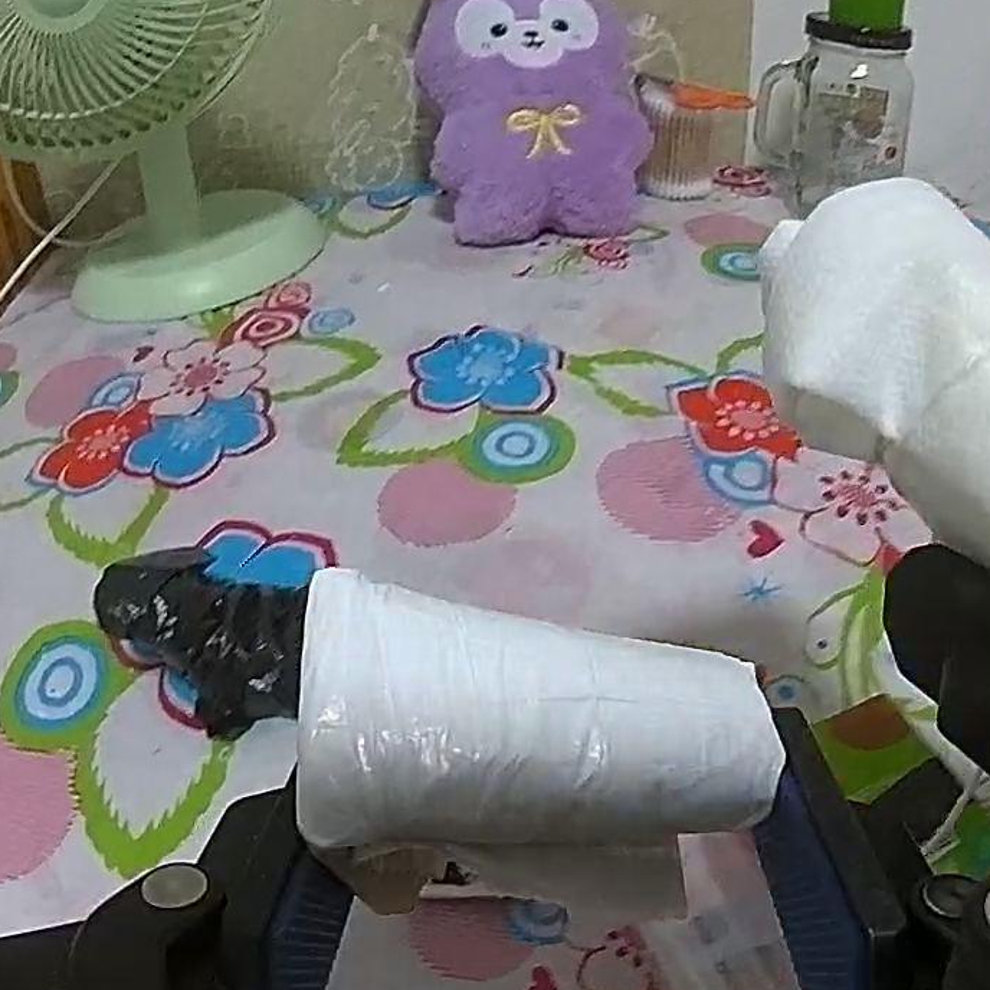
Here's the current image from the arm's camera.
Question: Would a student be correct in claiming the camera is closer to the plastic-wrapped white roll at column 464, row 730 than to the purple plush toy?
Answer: yes

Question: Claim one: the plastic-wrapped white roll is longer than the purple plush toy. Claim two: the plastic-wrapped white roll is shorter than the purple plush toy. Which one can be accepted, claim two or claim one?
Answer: claim two

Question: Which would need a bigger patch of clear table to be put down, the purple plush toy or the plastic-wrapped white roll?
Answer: the purple plush toy

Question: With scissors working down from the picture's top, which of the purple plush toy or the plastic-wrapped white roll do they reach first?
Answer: the purple plush toy

